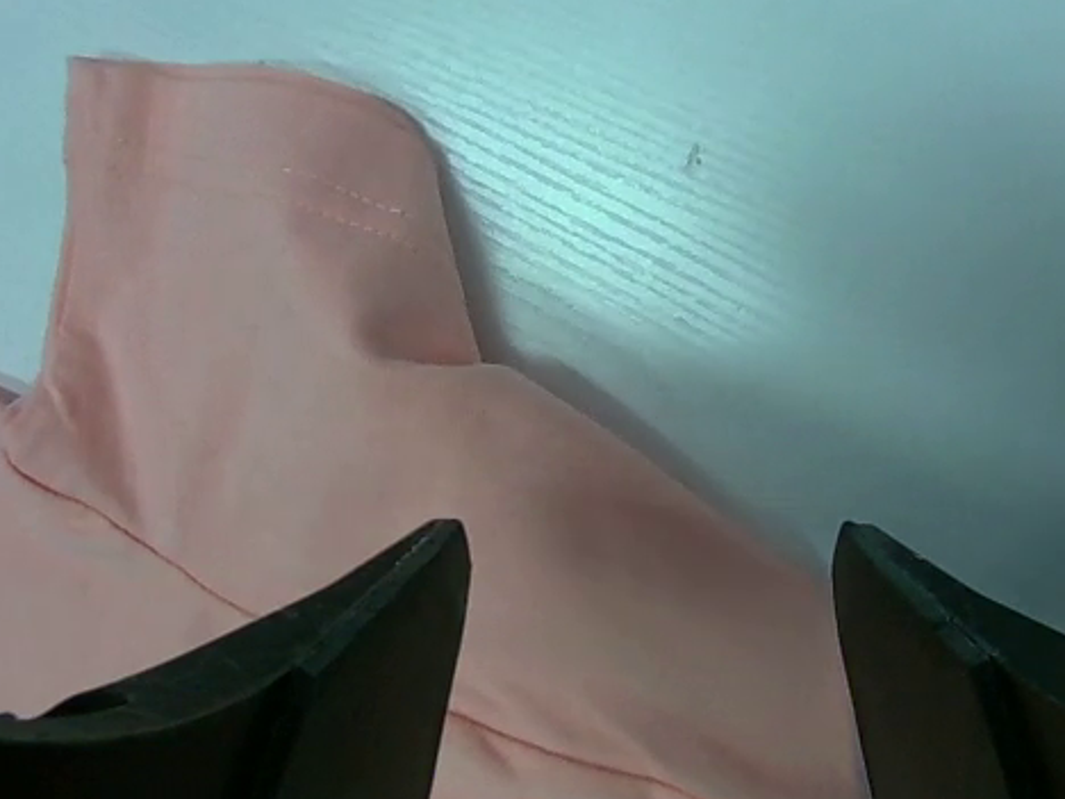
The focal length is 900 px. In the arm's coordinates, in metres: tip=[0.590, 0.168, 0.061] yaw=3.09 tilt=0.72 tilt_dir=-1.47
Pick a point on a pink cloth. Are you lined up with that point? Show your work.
Pink cloth: pixel (262, 397)
Where the gripper would land if lowered straight down: (683, 474)
Offset right in the image ≈ -0.100 m
Offset up in the image ≈ 0.017 m
Image right, in the arm's axes = (cos(yaw), sin(yaw)) = (cos(3.09), sin(3.09)) = (-0.999, 0.052)
Image up, in the arm's axes = (-sin(yaw), cos(yaw)) = (-0.052, -0.999)
Move = offset right × image right + offset up × image up = -0.100 × (-0.999, 0.052) + 0.017 × (-0.052, -0.999) = (0.099, -0.022) m
Target = tip + move = (0.590, 0.168) + (0.099, -0.022) = (0.689, 0.146) m
Length of the move = √(0.099² + (-0.022)²) = 0.101 m
Lined up (within 0.02 m)? 0.101 ≥ 0.02, so no
